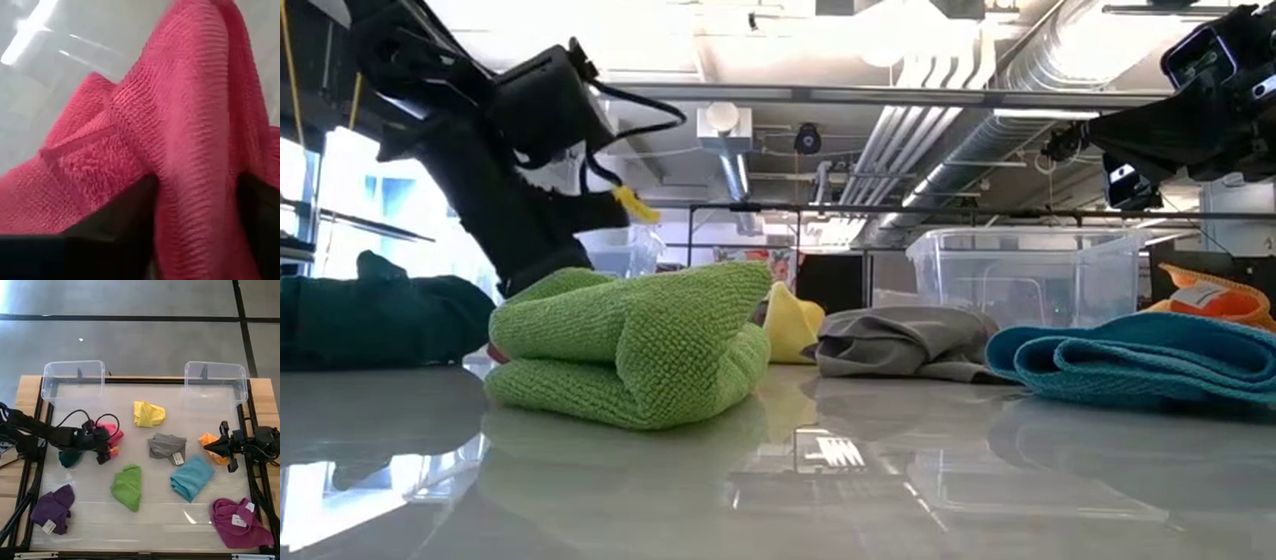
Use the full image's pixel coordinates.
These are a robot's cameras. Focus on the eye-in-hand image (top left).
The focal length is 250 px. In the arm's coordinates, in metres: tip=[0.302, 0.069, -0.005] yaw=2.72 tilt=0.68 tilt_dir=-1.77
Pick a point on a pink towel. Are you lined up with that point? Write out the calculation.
Pink towel: at (191, 148)
Going straight down, the gripper lands at: (200, 186)
Gap right in the picture ≈ 0.000 m
Gap up in the picture ≈ 0.008 m
Picture right, in the arm's axes = (cos(yaw), sin(yaw)) = (cos(2.72), sin(2.72)) = (-0.912, 0.409)
Picture up, in the arm's axes = (-sin(yaw), cos(yaw)) = (-0.409, -0.912)
Move = gap right × picture right + gap up × picture up = 0.000 × (-0.912, 0.409) + 0.008 × (-0.409, -0.912) = (-0.003, -0.007) m
Target = tip + move = (0.302, 0.069) + (-0.003, -0.007) = (0.299, 0.062) m
Distance to move = √((-0.003)² + (-0.007)²) = 0.008 m
Lined up (within 0.02 m)? 0.008 < 0.02, so yes
